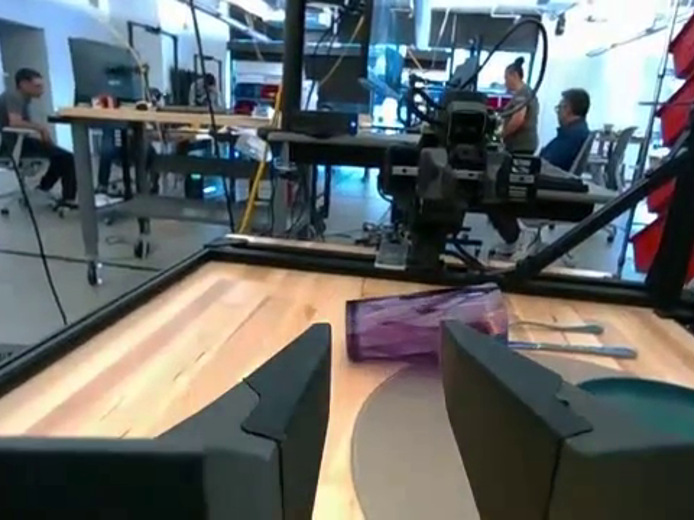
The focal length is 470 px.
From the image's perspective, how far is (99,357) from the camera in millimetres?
480

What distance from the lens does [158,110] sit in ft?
8.43

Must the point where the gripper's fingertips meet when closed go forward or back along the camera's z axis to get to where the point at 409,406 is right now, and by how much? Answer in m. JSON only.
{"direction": "forward", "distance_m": 0.323}

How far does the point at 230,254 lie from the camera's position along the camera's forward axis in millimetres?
807

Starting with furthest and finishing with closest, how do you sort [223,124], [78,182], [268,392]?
[78,182]
[223,124]
[268,392]

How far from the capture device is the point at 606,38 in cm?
477.2

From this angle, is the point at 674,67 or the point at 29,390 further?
the point at 674,67

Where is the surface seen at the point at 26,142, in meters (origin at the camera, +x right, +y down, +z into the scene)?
(-2.835, -1.043, 4.101)

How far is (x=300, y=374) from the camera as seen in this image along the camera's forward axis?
77 mm

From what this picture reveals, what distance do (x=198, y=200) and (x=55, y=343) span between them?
3.08 metres

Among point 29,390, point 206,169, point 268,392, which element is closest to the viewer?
point 268,392

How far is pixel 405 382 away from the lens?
0.47 m

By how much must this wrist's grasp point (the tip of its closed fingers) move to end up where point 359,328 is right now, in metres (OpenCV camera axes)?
(0.003, 0.053, 0.387)

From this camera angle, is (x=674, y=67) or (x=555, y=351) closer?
(x=555, y=351)

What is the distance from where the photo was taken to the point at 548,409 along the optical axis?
6.5 centimetres

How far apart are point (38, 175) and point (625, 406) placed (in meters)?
5.15

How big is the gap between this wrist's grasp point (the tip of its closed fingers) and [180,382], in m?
0.39

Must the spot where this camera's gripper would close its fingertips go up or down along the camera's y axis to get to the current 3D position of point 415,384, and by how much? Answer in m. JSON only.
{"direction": "down", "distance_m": 0.105}

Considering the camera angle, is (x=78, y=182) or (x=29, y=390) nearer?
(x=29, y=390)

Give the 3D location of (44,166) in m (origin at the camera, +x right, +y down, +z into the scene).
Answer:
(-2.837, -0.874, 4.344)

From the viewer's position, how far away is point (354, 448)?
37.2 cm

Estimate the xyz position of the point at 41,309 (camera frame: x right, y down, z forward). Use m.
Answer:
(-1.593, 0.260, 2.410)

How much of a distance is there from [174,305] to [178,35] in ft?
17.07

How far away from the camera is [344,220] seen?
4.35 metres

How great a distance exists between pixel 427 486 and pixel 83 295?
2.77 meters

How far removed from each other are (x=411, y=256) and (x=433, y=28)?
4.87 metres

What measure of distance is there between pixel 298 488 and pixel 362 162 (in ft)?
3.33
